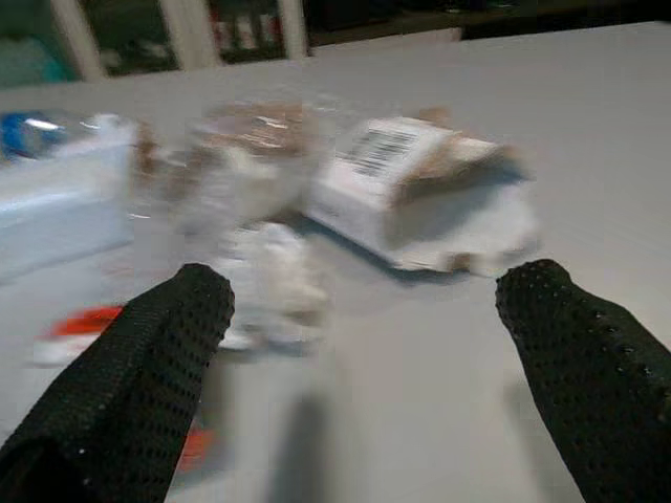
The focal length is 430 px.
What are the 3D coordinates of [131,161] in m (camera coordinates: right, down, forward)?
(-0.141, -0.059, 0.291)

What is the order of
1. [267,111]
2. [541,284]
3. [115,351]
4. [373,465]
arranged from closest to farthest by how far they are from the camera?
[115,351] < [541,284] < [373,465] < [267,111]

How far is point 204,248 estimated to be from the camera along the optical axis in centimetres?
19.9

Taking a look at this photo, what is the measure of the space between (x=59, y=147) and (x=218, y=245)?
0.252 meters

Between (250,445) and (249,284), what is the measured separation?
0.063 m

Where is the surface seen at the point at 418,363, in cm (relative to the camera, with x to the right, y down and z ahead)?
(3.2, 4.4, 16.3)

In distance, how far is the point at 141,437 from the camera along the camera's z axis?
0.063 m

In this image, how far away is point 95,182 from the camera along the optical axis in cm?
26.3

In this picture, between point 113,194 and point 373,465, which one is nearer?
point 373,465

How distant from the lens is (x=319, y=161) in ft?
0.708

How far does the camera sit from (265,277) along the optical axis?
0.180 metres

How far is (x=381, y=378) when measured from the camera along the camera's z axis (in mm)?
159

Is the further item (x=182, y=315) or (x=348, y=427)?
(x=348, y=427)

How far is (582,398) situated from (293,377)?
4.39 inches

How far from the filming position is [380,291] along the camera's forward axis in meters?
0.197

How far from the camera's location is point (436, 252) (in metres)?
0.195

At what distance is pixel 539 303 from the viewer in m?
0.085

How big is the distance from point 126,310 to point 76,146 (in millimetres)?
335

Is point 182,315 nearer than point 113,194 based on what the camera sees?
Yes

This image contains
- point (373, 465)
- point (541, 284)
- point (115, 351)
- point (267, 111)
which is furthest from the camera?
point (267, 111)

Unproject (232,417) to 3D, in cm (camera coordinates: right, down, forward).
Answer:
(-3.7, 6.1, 15.2)

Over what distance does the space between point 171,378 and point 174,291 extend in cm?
1.7

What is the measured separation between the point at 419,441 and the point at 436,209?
10.8cm
